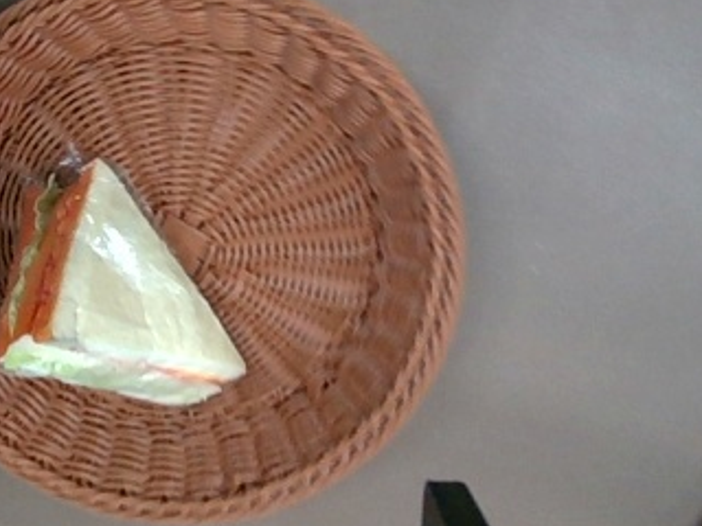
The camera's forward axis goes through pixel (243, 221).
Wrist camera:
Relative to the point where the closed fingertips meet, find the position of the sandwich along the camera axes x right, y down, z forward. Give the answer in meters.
(-0.051, -0.011, 0.216)
